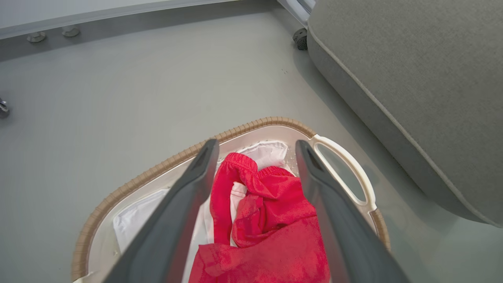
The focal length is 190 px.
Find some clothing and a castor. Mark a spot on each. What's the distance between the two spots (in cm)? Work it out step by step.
Clothing: pixel (271, 220), depth ≈ 23.9 cm
Castor: pixel (300, 39), depth ≈ 56.5 cm
Gap in the image plane ≈ 40.6 cm
Depth gap = 56.5 - 23.9 = 32.6 cm
Distance = √(gap in the image plane² + depth gap²) = √(40.6² + 32.6²) = 52.1 cm
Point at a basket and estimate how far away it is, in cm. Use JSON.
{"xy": [157, 170], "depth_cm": 20.6}
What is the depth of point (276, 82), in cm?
50.7
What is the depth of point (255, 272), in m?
0.196
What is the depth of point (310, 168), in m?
0.084
